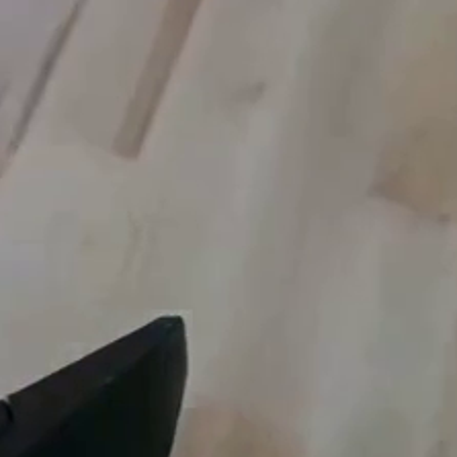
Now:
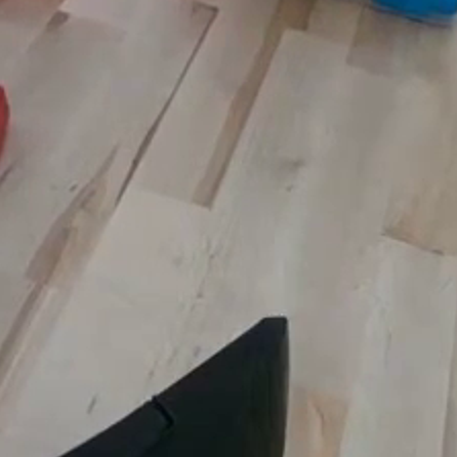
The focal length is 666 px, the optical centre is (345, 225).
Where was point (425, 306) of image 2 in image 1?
[420, 296]
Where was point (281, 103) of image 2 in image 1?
out of view
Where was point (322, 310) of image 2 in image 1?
[281, 306]
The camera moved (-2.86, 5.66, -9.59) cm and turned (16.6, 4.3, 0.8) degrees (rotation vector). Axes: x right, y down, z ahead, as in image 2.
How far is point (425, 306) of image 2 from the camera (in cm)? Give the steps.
In image 1: (420, 296)
Lens distortion: small
Corrected for the turn = (420, 296) rotated by (-16.6, -4.3, -0.8) degrees = (376, 502)
Parallax in y = 502 − 306 = 196 px
Pixels from centre = 502 − 225 = 277 px
Depth = (focal length × move down − pixels from centre × move ahead) / parallax = (666 × 5.66 − 277 × (-9.59)) / 196 = (3769.56 − (-2656.43)) / 196 = 6425.99 / 196 = 32.8 cm
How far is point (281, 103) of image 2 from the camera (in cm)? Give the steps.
In image 1: out of view, so can't triangulate
Depth ≈ 39.0 cm
